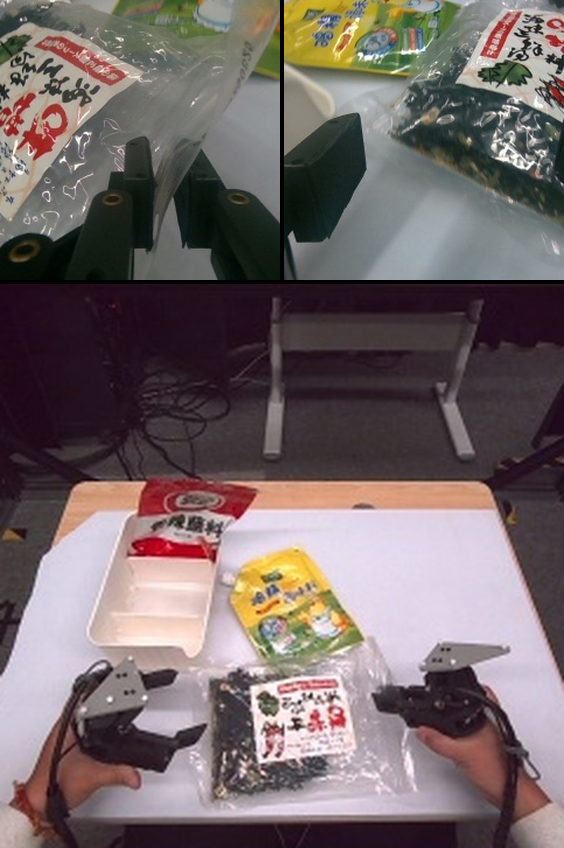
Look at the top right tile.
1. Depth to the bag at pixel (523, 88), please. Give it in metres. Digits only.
0.173
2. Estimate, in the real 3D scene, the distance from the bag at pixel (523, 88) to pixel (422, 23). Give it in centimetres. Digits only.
12.9
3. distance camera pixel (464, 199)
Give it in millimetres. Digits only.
163
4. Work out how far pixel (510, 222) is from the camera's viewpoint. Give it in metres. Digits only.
0.152
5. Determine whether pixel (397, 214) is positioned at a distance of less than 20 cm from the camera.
yes
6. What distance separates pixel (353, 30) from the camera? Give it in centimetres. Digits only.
25.5
